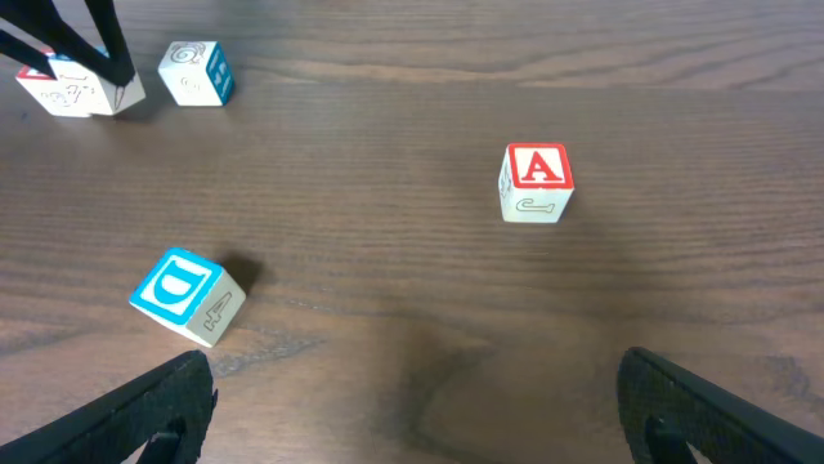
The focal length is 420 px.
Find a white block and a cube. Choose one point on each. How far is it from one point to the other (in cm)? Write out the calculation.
White block: at (98, 97), depth ≈ 25.6 cm
Cube: at (196, 72), depth ≈ 25.3 cm
Gap across the image ≈ 6.4 cm
Depth gap = 25.6 − 25.3 = 0.3 cm
Straight-line distance = √(gap across the image² + depth gap²) = √(6.4² + 0.3²) = 6.4 cm
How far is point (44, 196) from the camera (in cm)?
24.0
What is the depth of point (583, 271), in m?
0.21
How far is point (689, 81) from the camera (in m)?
0.28
